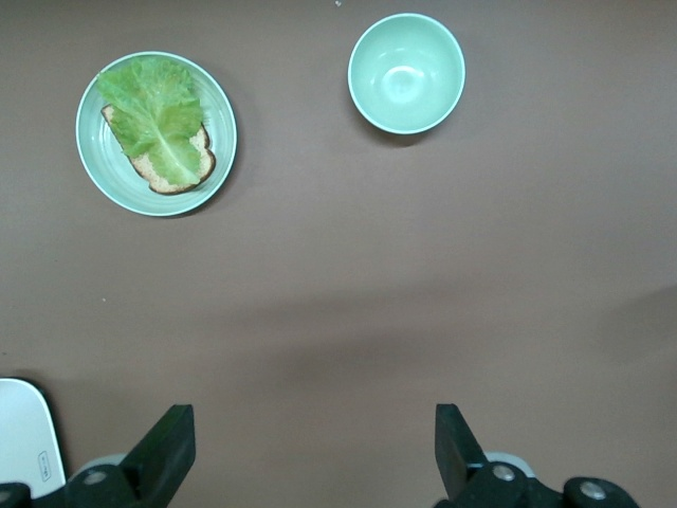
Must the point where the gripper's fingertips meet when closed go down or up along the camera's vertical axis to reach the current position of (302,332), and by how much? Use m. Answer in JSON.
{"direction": "down", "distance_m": 0.039}

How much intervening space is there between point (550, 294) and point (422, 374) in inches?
8.05

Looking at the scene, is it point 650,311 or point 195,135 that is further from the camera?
point 650,311

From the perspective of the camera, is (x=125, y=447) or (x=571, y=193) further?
(x=125, y=447)

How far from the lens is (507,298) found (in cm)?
55.4

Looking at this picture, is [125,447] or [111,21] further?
[125,447]

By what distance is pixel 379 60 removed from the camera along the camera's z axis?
500 mm

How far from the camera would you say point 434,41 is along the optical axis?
0.480 m

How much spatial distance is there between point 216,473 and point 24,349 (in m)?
0.317

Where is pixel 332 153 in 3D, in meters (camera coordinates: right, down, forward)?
(-0.012, -0.136, 0.533)

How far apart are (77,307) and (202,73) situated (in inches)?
13.96

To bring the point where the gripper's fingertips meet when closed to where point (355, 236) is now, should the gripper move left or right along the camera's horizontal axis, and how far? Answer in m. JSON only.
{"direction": "right", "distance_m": 0.029}

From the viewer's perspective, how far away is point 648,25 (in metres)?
0.513

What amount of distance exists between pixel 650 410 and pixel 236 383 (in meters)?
0.581

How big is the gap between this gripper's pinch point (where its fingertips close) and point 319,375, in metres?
0.414

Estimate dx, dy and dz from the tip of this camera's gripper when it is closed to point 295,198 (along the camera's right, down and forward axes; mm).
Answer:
(-50, -141, 375)

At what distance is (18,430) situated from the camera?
52.6 cm

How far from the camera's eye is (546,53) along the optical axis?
51.7cm

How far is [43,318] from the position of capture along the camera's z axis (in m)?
0.558

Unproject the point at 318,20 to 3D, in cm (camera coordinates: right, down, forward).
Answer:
(-2.9, -30.0, 51.3)

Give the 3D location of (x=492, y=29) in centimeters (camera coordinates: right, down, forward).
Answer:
(19.0, -29.0, 51.4)

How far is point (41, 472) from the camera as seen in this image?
0.537 m

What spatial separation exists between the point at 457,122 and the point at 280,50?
0.244 metres

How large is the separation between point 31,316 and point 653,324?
85.4 centimetres

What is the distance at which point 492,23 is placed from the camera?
513mm
